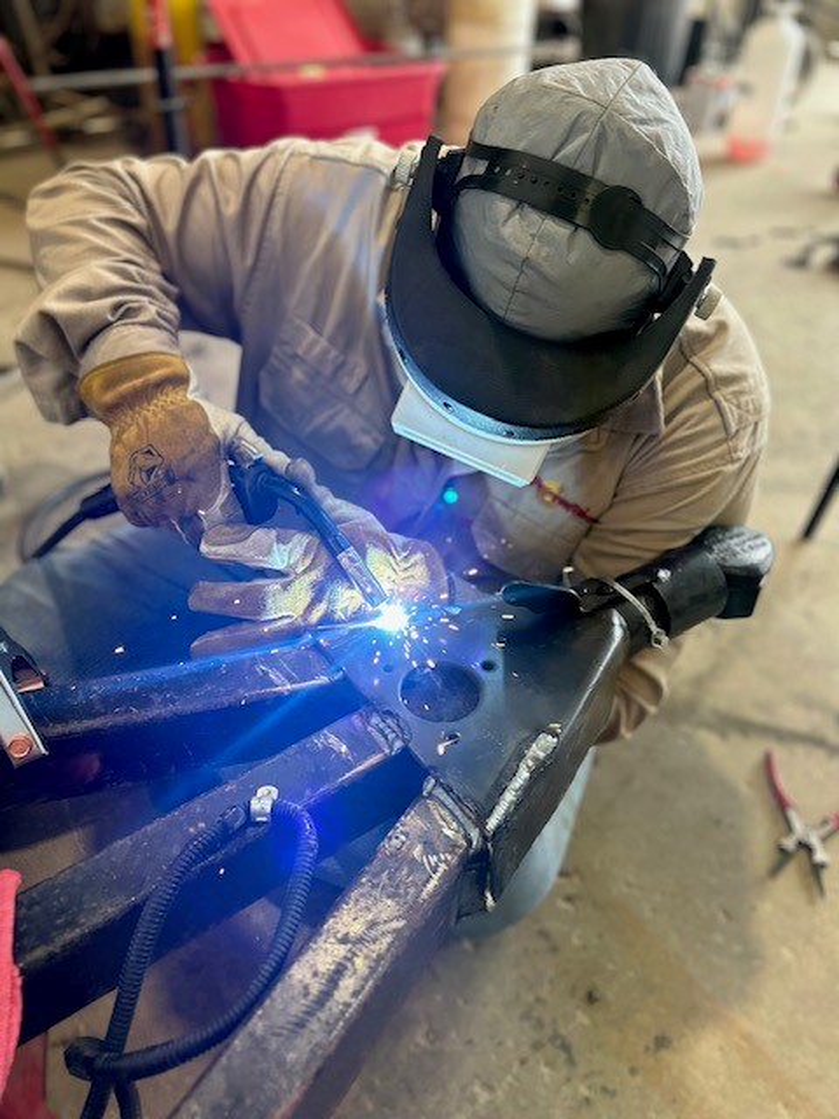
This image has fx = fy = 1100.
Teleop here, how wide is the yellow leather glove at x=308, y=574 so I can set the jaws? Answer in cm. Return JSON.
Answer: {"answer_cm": 14.1}
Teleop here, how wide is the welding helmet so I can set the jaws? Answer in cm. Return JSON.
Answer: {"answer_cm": 22.8}
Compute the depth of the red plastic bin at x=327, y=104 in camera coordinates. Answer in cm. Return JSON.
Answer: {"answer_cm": 238.4}
